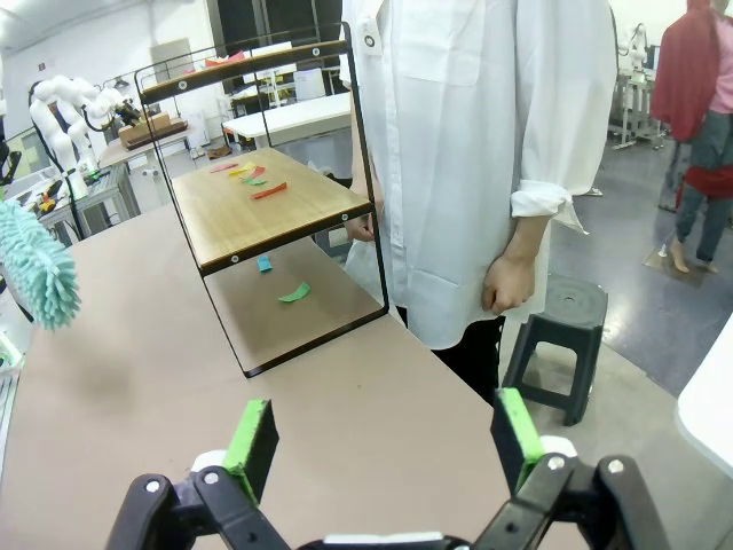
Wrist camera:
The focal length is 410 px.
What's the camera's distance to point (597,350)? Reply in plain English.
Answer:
The depth of point (597,350) is 111.7 centimeters.
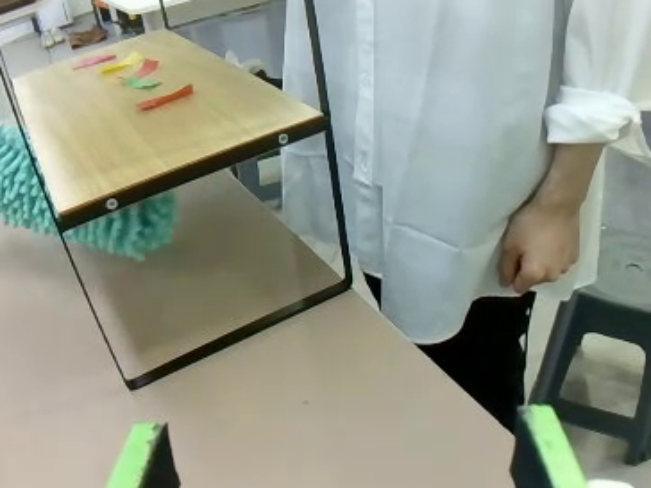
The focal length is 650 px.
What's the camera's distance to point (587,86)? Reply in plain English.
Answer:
The depth of point (587,86) is 55.0 centimeters.
